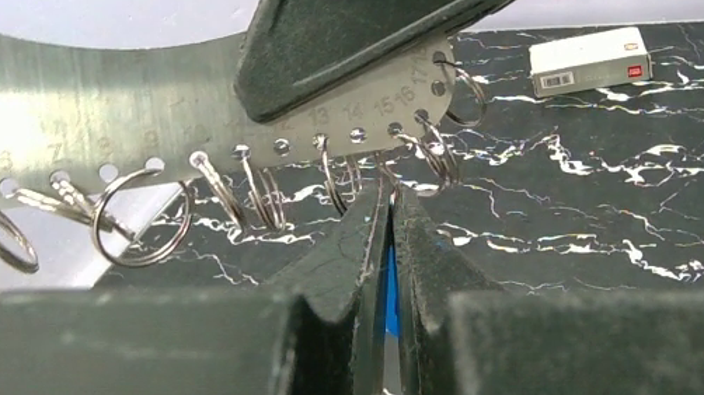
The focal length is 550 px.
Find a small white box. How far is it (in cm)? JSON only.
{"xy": [606, 58], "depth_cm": 54.8}
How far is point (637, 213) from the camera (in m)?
0.429
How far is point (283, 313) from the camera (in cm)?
3.5
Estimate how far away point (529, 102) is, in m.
0.581
